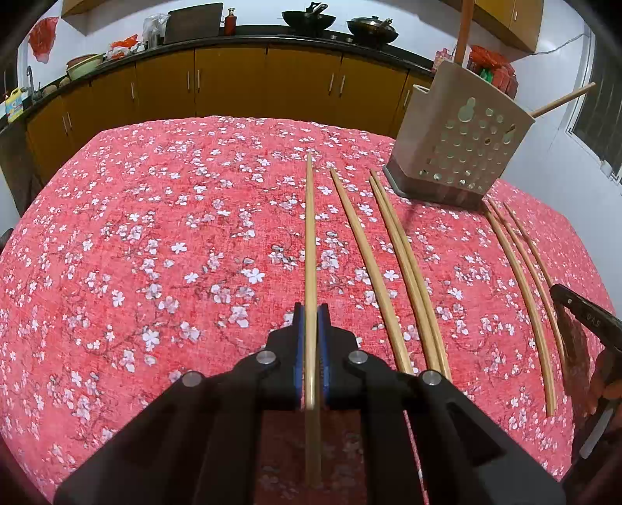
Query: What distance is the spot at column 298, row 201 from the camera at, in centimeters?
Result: ~19.2 centimeters
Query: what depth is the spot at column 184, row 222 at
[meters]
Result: ~0.159 meters
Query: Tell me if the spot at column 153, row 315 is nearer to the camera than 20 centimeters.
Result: Yes
